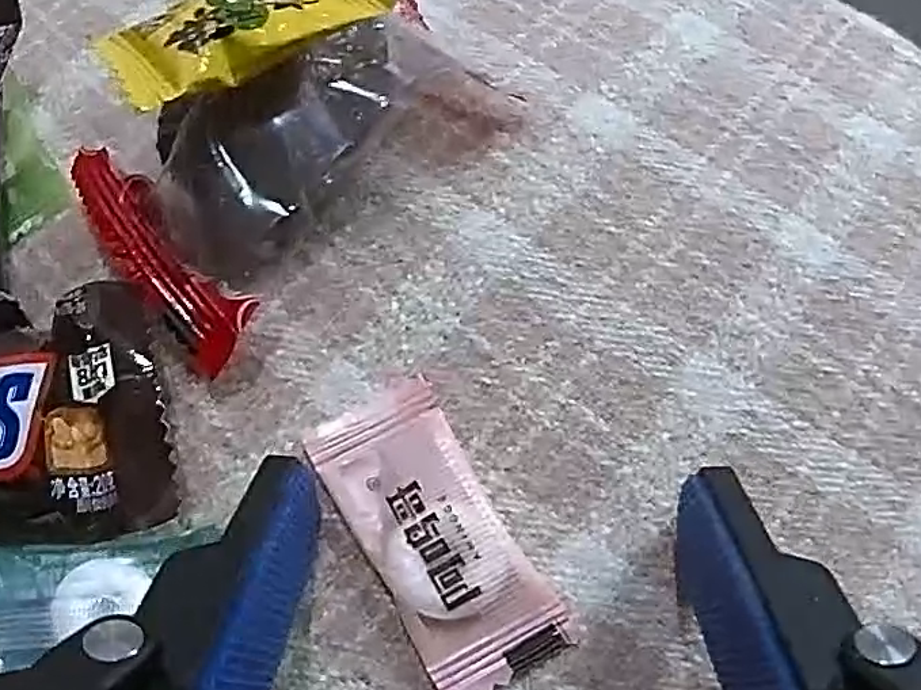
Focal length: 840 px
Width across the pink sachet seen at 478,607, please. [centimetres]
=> About 2.0 cm.
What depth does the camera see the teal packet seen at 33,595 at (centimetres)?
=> About 10.6 cm.
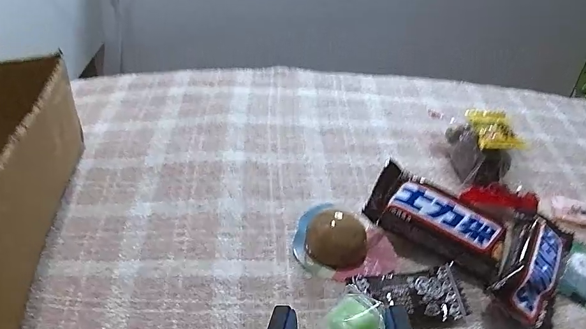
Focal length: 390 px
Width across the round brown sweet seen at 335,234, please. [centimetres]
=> About 2.7 cm.
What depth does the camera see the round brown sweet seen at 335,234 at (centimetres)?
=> About 17.2 cm.
